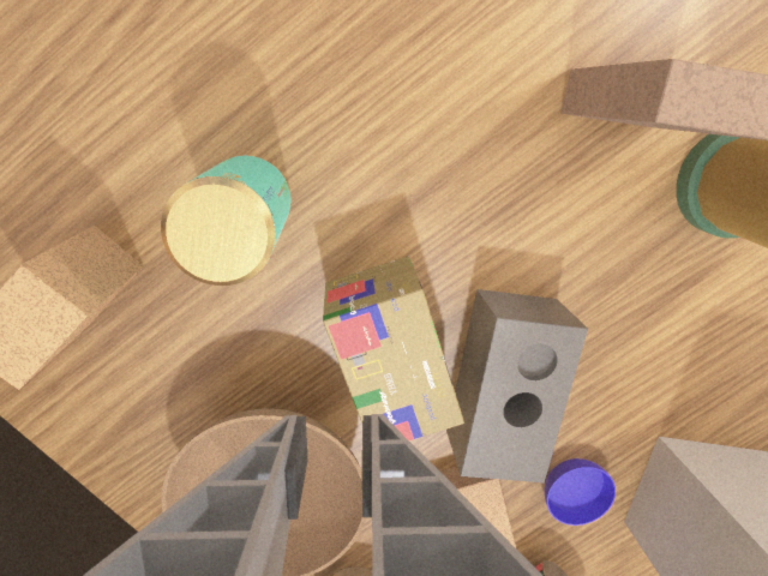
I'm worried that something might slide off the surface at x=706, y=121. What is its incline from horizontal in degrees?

1°

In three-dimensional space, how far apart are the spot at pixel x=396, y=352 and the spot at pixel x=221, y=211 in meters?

0.156 meters

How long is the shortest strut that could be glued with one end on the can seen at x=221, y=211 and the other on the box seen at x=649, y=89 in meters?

0.219 meters

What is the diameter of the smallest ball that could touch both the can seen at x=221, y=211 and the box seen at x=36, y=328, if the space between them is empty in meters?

0.069 meters

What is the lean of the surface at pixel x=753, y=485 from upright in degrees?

0°

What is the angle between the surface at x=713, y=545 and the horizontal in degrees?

90°

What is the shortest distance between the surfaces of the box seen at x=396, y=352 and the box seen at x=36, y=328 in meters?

0.146 meters

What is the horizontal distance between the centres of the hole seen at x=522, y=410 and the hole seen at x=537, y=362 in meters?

0.042 meters

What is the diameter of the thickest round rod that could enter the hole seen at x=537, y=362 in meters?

0.031 meters

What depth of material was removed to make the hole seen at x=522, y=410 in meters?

0.040 meters

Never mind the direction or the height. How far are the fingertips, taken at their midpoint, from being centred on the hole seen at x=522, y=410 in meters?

0.208 meters

